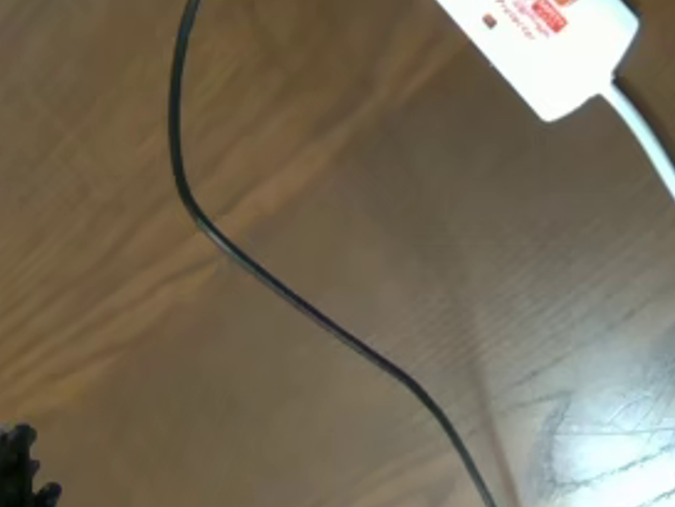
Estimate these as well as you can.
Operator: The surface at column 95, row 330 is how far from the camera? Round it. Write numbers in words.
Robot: Fifty-four centimetres.
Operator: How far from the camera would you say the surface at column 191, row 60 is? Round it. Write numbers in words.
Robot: Forty-seven centimetres.
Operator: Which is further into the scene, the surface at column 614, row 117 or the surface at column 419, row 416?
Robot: The surface at column 419, row 416.
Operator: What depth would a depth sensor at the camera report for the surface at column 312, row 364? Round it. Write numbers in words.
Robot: Forty-nine centimetres.
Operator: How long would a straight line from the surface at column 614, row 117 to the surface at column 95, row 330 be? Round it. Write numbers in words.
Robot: Thirty-five centimetres.
